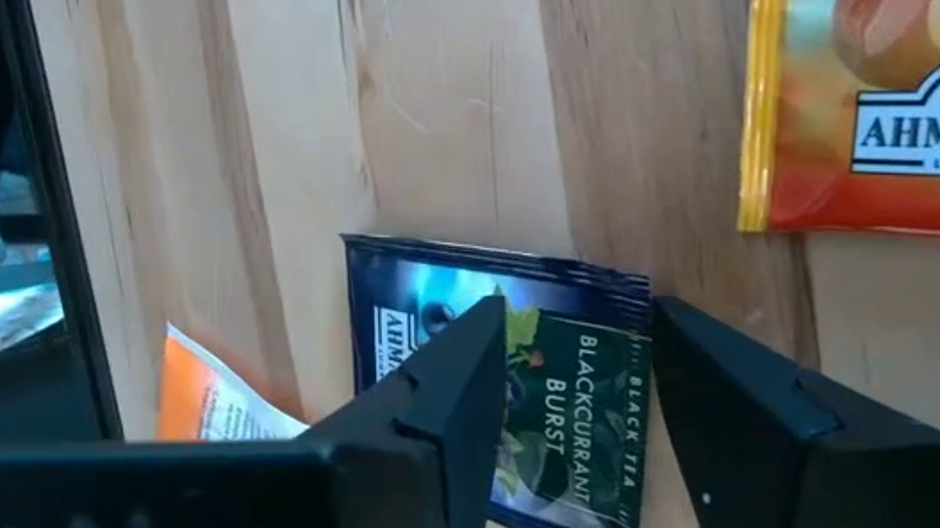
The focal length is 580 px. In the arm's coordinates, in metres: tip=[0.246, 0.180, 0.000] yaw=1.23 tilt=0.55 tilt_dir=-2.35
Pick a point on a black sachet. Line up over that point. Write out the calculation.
Black sachet: pixel (519, 379)
Spot straight below the gripper: (598, 311)
Offset right in the picture ≈ -0.017 m
Offset up in the picture ≈ -0.017 m
Picture right, in the arm's axes = (cos(yaw), sin(yaw)) = (cos(1.23), sin(1.23)) = (0.334, 0.942)
Picture up, in the arm's axes = (-sin(yaw), cos(yaw)) = (-0.942, 0.334)
Move = offset right · picture right + offset up · picture up = -0.017 · (0.334, 0.942) + (-0.017) · (-0.942, 0.334) = (0.010, -0.022) m
Target = tip + move = (0.246, 0.180) + (0.010, -0.022) = (0.256, 0.158) m
Distance to move = √(0.010² + (-0.022)²) = 0.024 m
Lined up before the move (within 0.02 m)? 0.024 ≥ 0.02, so no
